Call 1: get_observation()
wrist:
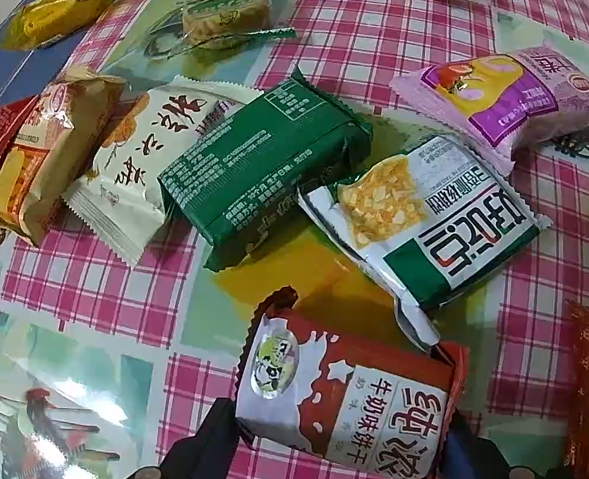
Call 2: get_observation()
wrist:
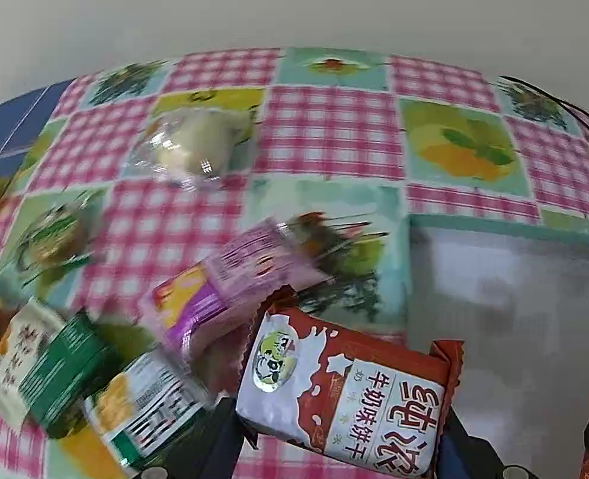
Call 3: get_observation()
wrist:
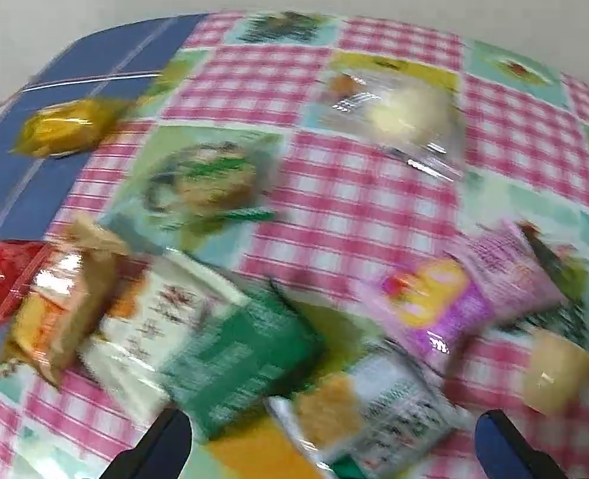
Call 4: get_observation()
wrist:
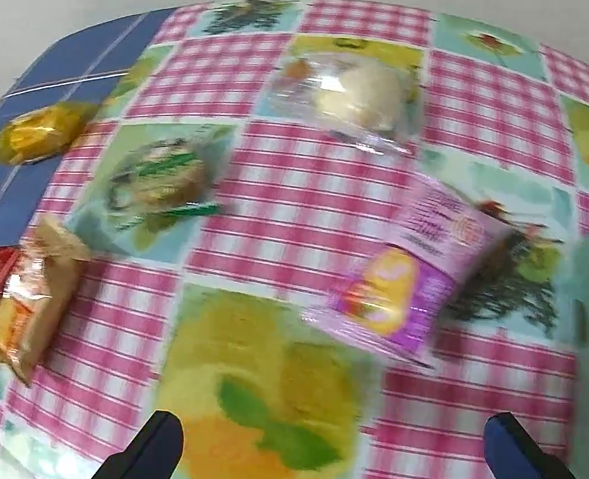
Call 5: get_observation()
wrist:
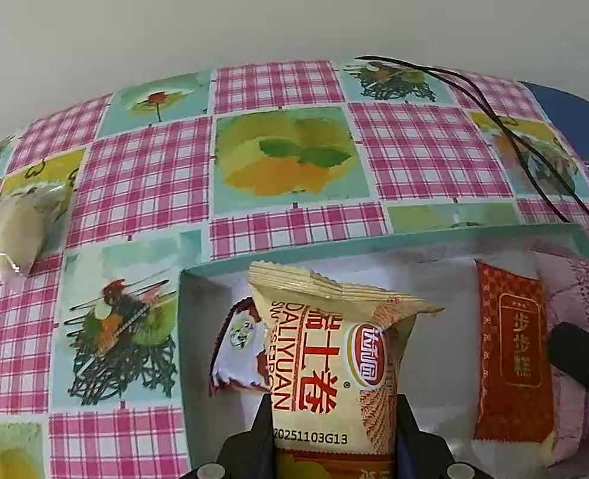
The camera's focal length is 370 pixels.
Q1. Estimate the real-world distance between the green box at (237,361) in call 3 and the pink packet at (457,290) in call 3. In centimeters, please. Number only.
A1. 10.6

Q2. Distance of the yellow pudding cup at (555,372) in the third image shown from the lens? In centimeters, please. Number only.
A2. 13.6

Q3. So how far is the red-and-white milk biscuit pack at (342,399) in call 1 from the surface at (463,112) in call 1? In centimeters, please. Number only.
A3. 11.5

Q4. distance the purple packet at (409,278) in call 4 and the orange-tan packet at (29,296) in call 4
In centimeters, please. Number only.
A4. 22.1

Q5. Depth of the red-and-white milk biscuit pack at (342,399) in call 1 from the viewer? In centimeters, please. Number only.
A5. 9.5

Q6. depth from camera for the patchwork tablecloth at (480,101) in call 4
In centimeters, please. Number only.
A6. 25.2

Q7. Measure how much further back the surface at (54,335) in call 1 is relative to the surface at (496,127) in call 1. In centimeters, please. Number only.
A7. 2.5

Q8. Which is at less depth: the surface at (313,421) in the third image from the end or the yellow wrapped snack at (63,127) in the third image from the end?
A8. surface at (313,421) in the third image from the end

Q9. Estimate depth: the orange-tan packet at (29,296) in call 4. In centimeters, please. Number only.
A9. 18.4

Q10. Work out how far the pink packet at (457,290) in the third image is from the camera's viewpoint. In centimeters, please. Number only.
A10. 15.4

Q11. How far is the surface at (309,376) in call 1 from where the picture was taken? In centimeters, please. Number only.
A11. 10.0

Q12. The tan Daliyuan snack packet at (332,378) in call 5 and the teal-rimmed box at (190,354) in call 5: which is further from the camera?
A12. teal-rimmed box

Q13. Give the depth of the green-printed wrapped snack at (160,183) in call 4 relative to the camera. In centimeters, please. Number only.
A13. 21.9

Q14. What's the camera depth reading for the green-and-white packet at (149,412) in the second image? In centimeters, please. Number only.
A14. 16.9

